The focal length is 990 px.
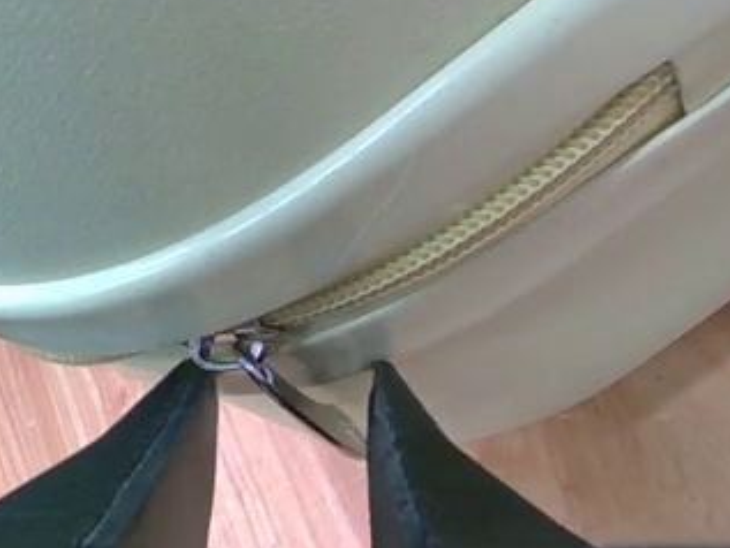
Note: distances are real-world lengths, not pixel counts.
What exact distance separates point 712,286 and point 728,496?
0.052 metres

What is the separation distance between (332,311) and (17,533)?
57mm

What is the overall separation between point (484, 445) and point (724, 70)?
138 mm

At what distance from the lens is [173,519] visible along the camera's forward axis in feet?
0.344

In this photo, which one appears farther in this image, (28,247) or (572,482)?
(572,482)

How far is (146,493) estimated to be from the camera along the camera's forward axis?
0.300 feet

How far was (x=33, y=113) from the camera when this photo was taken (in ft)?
0.328

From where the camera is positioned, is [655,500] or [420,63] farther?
[655,500]

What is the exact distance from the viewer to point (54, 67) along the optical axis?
0.096 meters

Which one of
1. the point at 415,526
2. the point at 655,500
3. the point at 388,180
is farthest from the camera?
the point at 655,500

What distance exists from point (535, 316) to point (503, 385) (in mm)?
23

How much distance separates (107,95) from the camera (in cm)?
9.9

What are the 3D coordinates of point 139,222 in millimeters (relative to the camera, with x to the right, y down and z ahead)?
(-26, -6, 113)

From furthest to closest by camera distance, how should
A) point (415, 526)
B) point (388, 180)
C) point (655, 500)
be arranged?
point (655, 500)
point (388, 180)
point (415, 526)

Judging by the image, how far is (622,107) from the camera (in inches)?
4.60

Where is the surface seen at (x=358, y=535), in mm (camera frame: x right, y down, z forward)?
(-2, 65, 248)

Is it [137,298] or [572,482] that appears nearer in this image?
[137,298]

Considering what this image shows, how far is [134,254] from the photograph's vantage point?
0.117 meters

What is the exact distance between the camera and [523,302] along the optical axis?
153 millimetres

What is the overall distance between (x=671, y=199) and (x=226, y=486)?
0.554ft

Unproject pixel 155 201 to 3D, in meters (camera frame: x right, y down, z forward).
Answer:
(-0.024, -0.008, 0.111)

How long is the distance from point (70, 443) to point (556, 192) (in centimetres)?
23.5

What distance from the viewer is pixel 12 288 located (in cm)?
12.2
